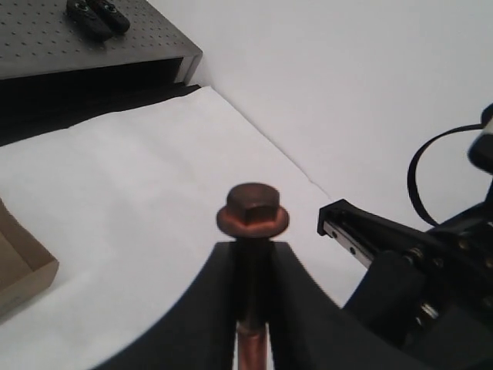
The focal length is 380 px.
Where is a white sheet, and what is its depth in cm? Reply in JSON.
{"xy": [110, 190], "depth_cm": 53.7}
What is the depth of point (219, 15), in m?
0.80
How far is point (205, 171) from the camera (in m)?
0.67
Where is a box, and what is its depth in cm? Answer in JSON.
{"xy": [28, 266], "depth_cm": 40.5}
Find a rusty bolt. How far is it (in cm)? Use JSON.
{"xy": [252, 213], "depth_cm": 9.6}
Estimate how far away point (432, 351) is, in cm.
15.2
